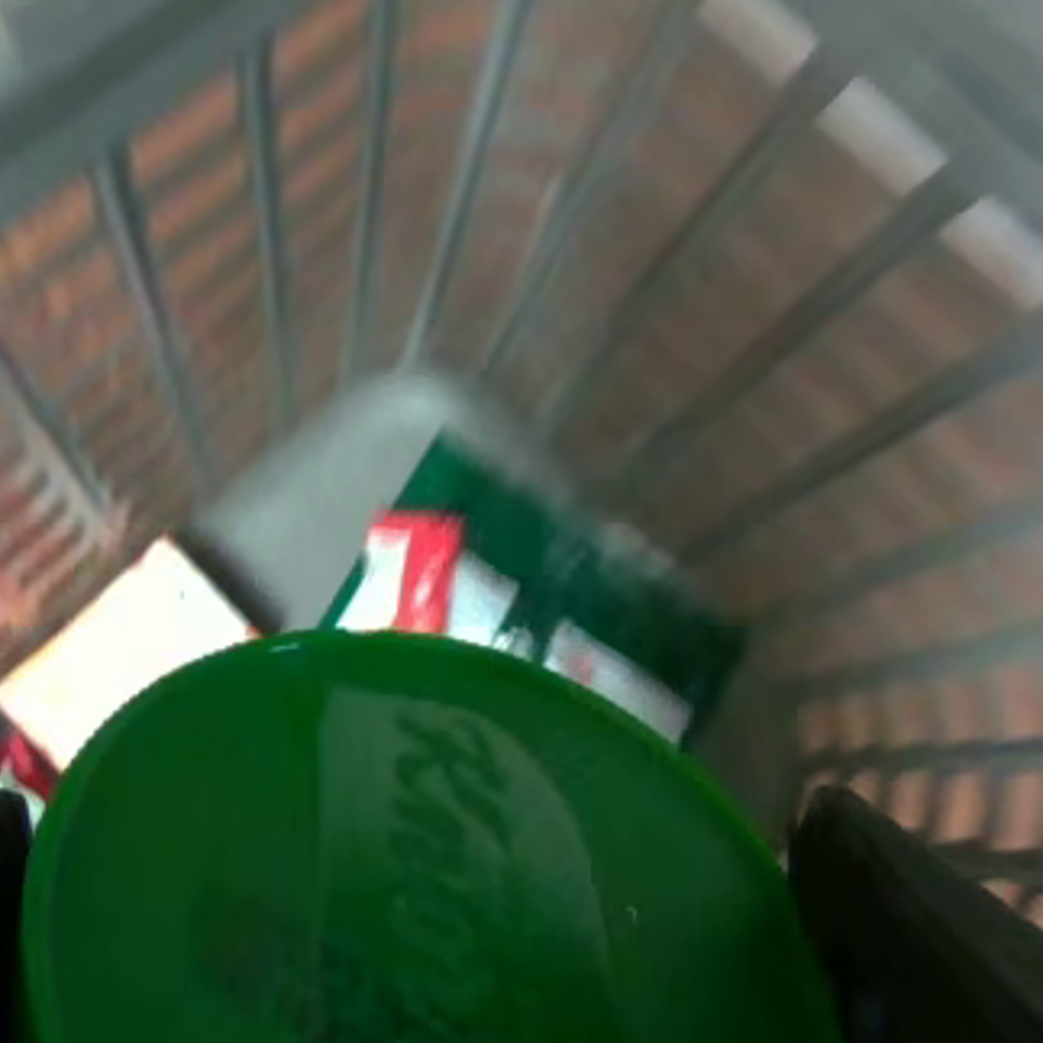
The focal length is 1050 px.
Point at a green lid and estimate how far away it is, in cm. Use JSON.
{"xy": [389, 860], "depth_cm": 8.6}
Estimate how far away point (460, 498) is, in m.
0.404
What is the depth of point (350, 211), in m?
0.281
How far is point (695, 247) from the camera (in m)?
0.273
